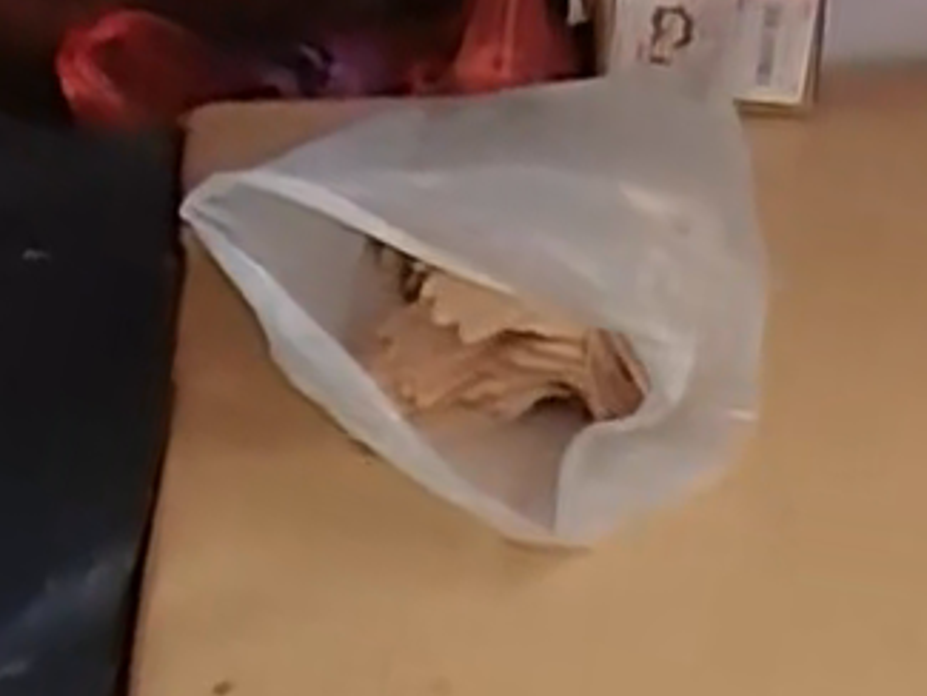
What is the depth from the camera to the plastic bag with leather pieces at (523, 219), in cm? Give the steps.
Edges: (180, 216), (758, 216)
Real size parallel to the image plane ≈ 27.6 cm
Apparent size = 758 − 180 = 578 px
Focal length ≈ 1790 px
Distance = focal length × real size ÷ apparent size = 1790 × 27.6 ÷ 578 = 85.5 cm
